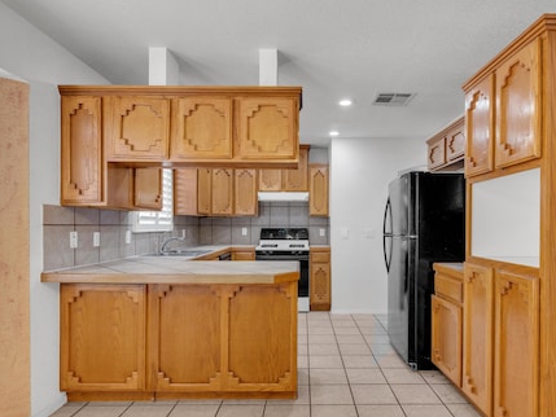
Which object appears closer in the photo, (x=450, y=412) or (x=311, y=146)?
(x=450, y=412)

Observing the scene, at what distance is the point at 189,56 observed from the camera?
2911mm

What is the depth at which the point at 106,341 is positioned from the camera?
261 centimetres

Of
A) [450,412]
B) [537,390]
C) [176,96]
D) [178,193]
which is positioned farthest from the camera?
[178,193]

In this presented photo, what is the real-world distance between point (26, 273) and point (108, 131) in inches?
40.9

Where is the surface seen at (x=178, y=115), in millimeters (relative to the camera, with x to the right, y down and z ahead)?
(-676, -633, 2763)

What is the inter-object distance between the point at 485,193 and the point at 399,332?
1.50 meters

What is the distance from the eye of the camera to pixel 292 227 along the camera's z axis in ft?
19.5

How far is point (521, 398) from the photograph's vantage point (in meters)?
1.73

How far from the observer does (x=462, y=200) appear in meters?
3.09

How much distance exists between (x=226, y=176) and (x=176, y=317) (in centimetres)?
325

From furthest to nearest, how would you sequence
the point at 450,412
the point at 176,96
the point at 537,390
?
1. the point at 176,96
2. the point at 450,412
3. the point at 537,390

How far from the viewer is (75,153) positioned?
9.06ft

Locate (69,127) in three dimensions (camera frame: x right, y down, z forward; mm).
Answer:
(-1391, -538, 2757)

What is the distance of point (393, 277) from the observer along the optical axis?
3.57 metres

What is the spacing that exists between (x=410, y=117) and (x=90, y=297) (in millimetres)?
3549

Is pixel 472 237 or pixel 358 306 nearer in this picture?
pixel 472 237

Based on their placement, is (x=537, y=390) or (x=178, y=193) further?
(x=178, y=193)

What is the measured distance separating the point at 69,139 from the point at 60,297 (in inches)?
41.5

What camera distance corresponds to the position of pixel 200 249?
16.0ft

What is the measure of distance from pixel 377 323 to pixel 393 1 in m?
3.60

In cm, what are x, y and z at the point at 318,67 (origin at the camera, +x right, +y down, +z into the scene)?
(32, -108, 302)

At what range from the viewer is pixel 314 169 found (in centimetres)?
564
